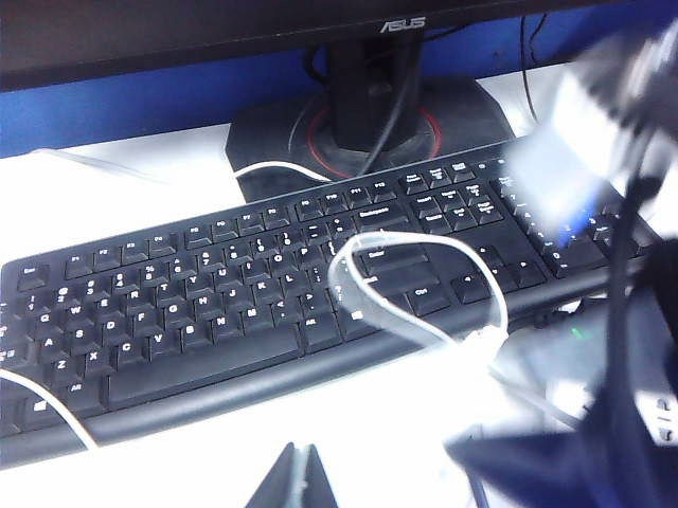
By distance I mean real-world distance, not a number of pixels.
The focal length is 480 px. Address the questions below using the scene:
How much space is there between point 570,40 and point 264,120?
34.5 cm

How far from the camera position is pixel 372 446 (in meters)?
0.283

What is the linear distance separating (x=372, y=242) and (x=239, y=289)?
0.308 ft

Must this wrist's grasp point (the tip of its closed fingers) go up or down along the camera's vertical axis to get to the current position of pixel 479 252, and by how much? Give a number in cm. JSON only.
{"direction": "up", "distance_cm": 4.0}

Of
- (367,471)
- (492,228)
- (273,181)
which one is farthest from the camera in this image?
(273,181)

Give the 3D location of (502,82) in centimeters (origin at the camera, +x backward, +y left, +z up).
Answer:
(-51.7, -16.6, 18.6)

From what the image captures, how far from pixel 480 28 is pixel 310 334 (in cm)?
37.6

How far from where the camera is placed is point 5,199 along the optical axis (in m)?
0.426

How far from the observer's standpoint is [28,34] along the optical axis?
10.70 inches

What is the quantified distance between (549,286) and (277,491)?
0.863 feet

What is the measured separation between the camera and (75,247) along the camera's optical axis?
1.135 ft

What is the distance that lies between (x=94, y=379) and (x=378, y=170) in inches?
10.25

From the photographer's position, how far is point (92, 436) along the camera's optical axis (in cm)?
26.6

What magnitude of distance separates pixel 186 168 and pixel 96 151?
0.324ft

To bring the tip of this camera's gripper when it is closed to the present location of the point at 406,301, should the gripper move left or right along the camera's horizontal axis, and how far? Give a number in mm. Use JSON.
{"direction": "right", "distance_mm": 45}

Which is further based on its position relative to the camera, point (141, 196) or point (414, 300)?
point (141, 196)

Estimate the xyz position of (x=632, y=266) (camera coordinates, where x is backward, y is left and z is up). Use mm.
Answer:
(-309, -182, -7)

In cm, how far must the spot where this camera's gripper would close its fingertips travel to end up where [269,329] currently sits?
20.0

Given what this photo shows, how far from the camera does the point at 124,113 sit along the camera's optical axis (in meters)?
0.466

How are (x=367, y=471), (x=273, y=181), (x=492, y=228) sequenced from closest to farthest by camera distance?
(x=367, y=471) < (x=492, y=228) < (x=273, y=181)

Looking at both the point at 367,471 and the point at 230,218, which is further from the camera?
the point at 230,218

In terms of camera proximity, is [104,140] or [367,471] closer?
[367,471]

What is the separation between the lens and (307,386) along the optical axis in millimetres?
284

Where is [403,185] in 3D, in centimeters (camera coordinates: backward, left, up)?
(-36.4, -4.2, 5.3)

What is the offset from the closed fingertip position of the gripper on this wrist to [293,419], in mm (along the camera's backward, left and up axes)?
(-201, 24, -63)

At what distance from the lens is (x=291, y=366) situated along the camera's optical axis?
11.02 inches

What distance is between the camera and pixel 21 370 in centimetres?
28.6
